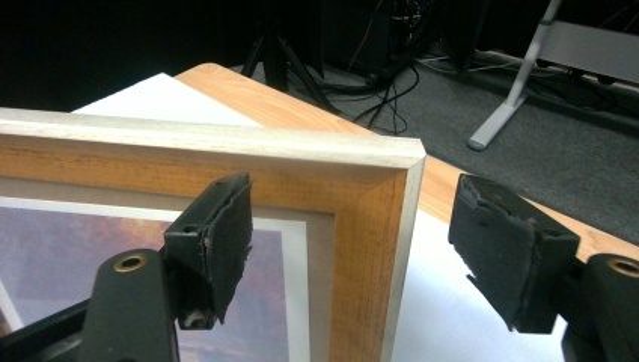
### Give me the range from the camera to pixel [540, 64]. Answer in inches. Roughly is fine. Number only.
65

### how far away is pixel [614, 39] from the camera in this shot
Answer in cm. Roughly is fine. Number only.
119

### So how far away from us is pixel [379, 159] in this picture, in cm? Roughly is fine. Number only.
10

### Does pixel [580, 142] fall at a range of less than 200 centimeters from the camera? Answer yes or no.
Yes

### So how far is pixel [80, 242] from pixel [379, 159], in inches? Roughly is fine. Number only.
6

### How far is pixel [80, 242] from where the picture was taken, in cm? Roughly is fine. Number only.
15

